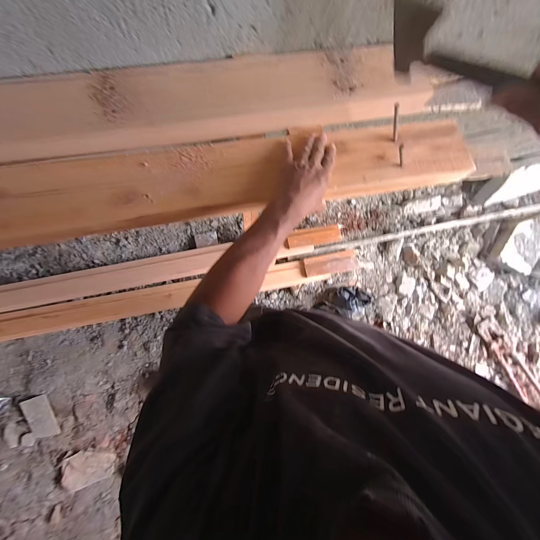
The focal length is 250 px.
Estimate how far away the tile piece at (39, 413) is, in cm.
121.6
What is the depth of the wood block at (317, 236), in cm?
126.2
